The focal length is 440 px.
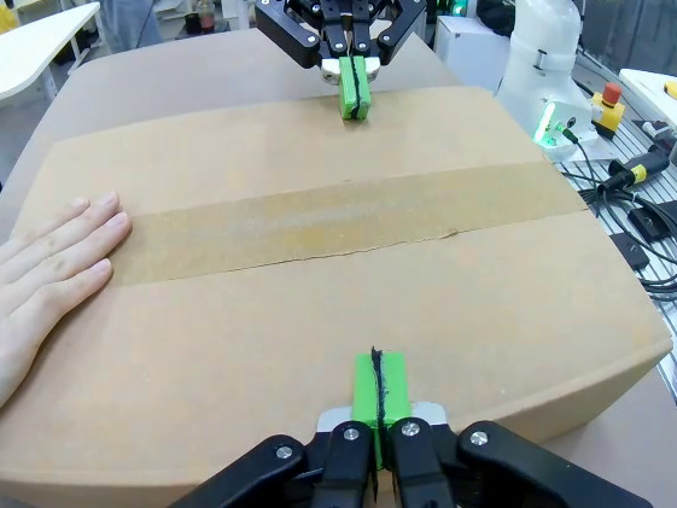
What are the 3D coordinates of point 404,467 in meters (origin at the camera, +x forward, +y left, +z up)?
(0.087, -0.014, -0.047)

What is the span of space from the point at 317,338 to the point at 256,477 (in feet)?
0.280

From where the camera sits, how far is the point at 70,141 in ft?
0.919

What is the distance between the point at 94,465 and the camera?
0.131 meters

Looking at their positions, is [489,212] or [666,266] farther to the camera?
[666,266]

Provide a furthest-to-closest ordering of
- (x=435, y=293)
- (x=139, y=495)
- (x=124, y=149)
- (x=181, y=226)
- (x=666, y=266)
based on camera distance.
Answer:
(x=666, y=266), (x=124, y=149), (x=181, y=226), (x=435, y=293), (x=139, y=495)

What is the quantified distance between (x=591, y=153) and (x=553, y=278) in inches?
24.78

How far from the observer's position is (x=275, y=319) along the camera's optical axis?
173 mm

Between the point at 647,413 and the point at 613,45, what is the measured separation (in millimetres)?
3661

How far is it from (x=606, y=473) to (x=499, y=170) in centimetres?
21.2

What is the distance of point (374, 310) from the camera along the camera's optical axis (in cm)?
17.6

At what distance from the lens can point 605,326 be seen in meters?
0.168

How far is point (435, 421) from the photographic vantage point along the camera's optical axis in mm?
109

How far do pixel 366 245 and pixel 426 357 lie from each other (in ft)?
0.220

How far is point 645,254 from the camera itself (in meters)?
0.524

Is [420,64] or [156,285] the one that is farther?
[420,64]

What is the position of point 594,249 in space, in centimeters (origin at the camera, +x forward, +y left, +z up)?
(20.1, -13.3, 0.2)

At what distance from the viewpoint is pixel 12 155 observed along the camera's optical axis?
1.892 meters

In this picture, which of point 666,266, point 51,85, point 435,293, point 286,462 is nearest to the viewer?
point 286,462

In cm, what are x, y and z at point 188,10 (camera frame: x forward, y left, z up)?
(300.5, 120.8, 196.4)

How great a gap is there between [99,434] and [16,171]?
46.0 cm

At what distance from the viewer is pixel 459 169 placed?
250 millimetres

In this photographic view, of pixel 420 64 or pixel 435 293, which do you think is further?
pixel 420 64
